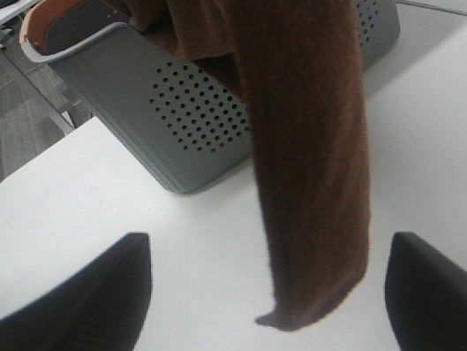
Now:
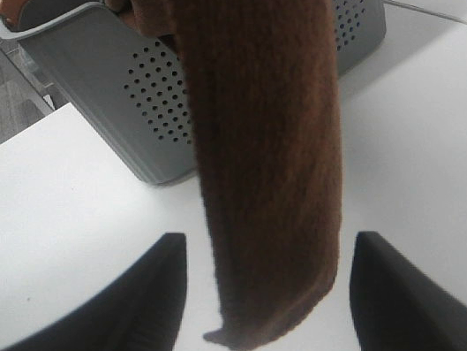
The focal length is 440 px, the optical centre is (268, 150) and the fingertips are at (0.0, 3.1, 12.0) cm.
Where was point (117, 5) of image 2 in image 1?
[143, 25]
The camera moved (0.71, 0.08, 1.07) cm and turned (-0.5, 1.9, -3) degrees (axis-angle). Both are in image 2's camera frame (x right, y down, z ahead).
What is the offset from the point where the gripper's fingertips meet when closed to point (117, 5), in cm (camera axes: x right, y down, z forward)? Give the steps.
In image 1: (143, 25)
Lens distortion: small, but the shift is too small to rely on once the turn is undone
Estimated depth ≈ 31.2 cm
Right of the camera ≈ -10.6 cm
Down from the camera ≈ -10.1 cm
From the fingertips = (right, down, depth) - fingertips = (-10.6, -10.1, 31.2) - (0.0, 3.1, 12.0) = (-10.6, -13.2, 19.2) cm
Would the fingertips close on that exact spot? no
